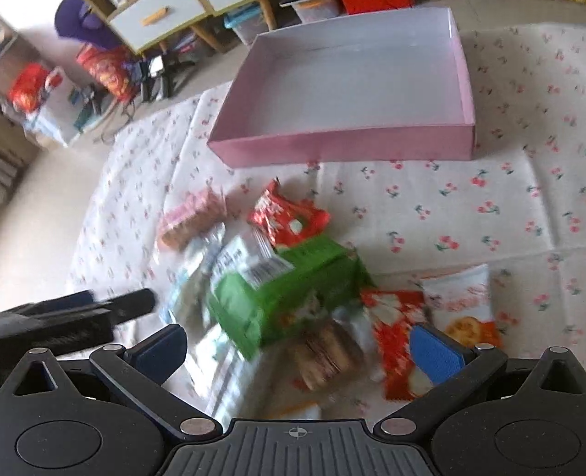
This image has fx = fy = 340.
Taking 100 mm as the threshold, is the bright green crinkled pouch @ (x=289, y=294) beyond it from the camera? yes
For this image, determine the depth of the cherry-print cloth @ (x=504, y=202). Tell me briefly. About 239 mm from the camera.
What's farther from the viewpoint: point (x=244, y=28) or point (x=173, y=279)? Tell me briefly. Point (x=244, y=28), by depth.
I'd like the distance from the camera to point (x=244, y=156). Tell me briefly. I'd estimate 343 mm.
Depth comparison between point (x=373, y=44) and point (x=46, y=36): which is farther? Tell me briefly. The more distant is point (x=46, y=36).
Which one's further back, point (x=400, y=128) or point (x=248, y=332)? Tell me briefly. I think point (x=400, y=128).
